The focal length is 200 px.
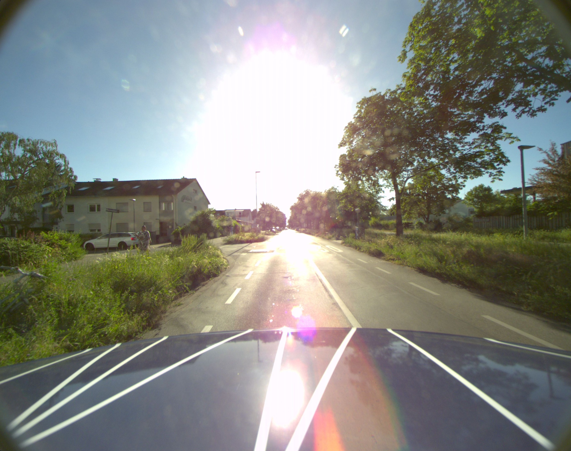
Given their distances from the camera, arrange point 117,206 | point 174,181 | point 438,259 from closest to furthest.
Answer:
point 438,259, point 117,206, point 174,181

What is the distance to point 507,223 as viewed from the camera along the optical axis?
1506 cm

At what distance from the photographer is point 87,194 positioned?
2737 centimetres

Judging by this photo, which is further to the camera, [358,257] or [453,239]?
[453,239]

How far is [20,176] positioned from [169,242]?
15.5 meters

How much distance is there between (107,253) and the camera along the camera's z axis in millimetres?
14760

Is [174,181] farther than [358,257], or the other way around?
[174,181]

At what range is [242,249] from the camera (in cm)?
1465

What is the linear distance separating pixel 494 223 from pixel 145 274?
2285 cm

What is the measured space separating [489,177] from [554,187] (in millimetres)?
4784

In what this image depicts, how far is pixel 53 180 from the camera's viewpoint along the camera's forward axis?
68.8 ft

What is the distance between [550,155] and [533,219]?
413 cm

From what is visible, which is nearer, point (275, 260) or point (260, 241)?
point (275, 260)

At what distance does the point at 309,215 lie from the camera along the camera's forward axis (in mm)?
57087

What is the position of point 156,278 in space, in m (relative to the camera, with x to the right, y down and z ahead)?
(-2.84, 1.10, 4.37)

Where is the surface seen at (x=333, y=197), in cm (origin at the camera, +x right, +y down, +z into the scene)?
(694, -455, 2996)

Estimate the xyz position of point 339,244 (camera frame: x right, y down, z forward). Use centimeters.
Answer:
(456, 144, 1740)

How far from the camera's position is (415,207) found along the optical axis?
23.2 metres

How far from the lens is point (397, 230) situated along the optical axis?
13460 mm

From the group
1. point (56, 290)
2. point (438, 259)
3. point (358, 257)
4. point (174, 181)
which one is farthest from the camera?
point (174, 181)

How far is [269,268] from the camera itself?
8008mm

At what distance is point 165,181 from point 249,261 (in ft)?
97.1

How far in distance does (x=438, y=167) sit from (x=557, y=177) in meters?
7.14
